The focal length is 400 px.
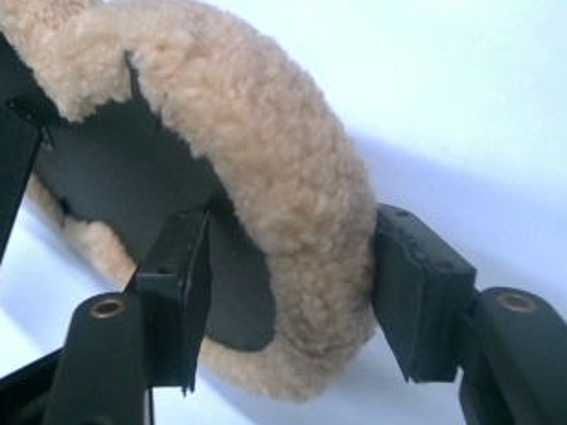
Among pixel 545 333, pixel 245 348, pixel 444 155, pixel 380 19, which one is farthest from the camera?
pixel 380 19

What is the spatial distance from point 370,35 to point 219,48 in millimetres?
165

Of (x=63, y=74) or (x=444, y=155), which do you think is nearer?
(x=63, y=74)

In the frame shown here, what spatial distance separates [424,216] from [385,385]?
71 mm

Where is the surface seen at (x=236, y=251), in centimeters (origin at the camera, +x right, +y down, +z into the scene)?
(-1.3, 1.0, 10.5)

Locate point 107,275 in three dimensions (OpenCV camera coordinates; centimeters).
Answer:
(-8.5, 3.0, 18.7)

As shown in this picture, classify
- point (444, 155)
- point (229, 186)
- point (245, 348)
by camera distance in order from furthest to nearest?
point (444, 155) > point (245, 348) > point (229, 186)

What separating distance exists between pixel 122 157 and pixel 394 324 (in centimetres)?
9.3

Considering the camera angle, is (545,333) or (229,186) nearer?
(545,333)

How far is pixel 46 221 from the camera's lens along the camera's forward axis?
218 millimetres

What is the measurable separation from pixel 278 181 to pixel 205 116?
0.020m

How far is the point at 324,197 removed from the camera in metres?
0.084

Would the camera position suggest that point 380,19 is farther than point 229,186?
Yes

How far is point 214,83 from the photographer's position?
78 millimetres

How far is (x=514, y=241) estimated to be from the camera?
16.5 cm

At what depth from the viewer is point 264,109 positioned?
3.12 inches

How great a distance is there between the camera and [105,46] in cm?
8.7

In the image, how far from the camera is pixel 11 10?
4.07 inches

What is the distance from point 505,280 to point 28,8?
183 millimetres

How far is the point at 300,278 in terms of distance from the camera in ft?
0.299

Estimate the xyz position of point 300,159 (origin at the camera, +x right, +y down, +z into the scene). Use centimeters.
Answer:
(0.3, -1.1, 8.2)

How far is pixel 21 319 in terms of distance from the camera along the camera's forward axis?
0.646 feet

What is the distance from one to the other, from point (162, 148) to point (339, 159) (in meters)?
0.045
